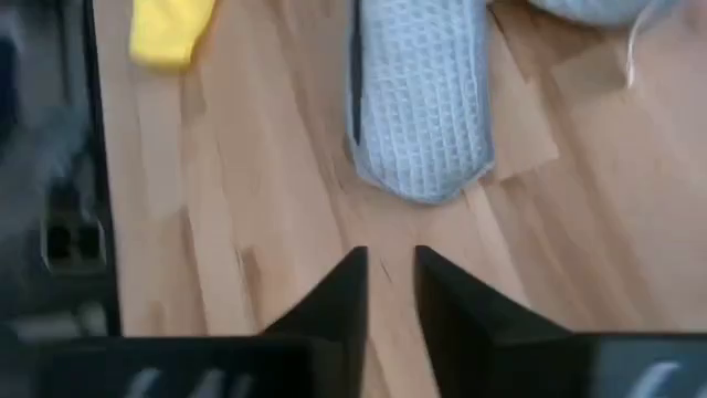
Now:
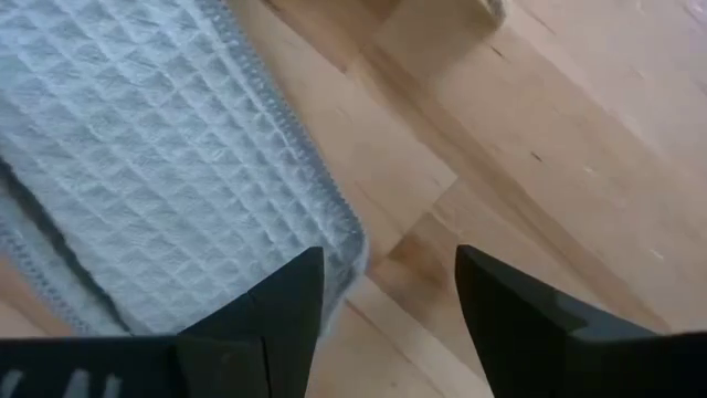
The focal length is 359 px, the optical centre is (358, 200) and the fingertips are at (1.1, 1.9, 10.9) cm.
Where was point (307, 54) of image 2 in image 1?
[509, 62]
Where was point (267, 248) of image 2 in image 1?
[439, 148]
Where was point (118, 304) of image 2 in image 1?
[362, 135]
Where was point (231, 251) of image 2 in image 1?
[422, 140]
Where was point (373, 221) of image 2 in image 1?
[501, 160]
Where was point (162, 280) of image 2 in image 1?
[387, 137]
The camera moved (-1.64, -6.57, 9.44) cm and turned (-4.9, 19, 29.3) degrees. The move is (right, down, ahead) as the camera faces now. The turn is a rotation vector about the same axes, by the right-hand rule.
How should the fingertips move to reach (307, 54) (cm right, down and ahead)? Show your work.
In image 1: (509, 62)
Lens distortion: small
With the camera's turn undone = (509, 62) rotated by (4.9, -19, -29.3) degrees = (298, 7)
Disparity in y = 7 − 54 = -47 px
Pixels from centre = 7 − 200 = -193 px
Depth = (focal length × move down − pixels from centre × move ahead) / disparity = (359 × (-6.57) − (-193) × 9.44) / (-47) = (-2358.63 − (-1821.92)) / (-47) = -536.71 / (-47) = 11.4 cm
Right of the camera = (x − centre x) × depth / focal length = (307 − 358) × 11.4 / 359 = -1.6 cm
Down from the camera = (y − centre y) × depth / focal length = (54 − 200) × 11.4 / 359 = -4.6 cm
From the fingertips = (right, down, depth) − fingertips = (-1.6, -4.6, 11.4) − (1.1, 1.9, 10.9) = (-2.7, -6.5, 0.5) cm
Between the fingers? no
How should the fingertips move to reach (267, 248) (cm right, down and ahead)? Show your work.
In image 1: (439, 148)
Lens distortion: small
With the camera's turn undone = (439, 148) rotated by (4.9, -19, -29.3) degrees = (280, 114)
Disparity in y = 114 − 248 = -134 px
Pixels from centre = 114 − 200 = -86 px
Depth = (focal length × move down − pixels from centre × move ahead) / disparity = (359 × (-6.57) − (-86) × 9.44) / (-134) = (-2358.63 − (-811.84)) / (-134) = -1546.79 / (-134) = 11.5 cm
Right of the camera = (x − centre x) × depth / focal length = (267 − 358) × 11.5 / 359 = -2.9 cm
Down from the camera = (y − centre y) × depth / focal length = (248 − 200) × 11.5 / 359 = 1.5 cm
From the fingertips = (right, down, depth) − fingertips = (-2.9, 1.5, 11.5) − (1.1, 1.9, 10.9) = (-4.0, -0.4, 0.6) cm
Between the fingers? maybe
